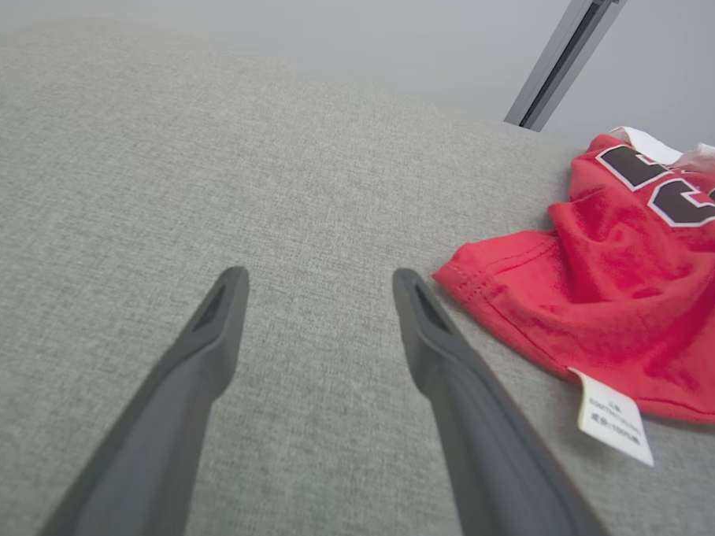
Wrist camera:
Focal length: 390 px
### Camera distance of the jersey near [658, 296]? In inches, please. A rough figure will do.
Its depth is about 7 in.

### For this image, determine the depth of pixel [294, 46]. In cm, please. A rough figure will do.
It's about 62 cm away.

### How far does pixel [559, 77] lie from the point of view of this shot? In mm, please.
Roughly 627 mm.

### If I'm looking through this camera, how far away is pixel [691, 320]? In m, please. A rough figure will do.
Around 0.18 m.

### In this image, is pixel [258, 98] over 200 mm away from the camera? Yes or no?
Yes.

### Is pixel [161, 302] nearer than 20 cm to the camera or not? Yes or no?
Yes.

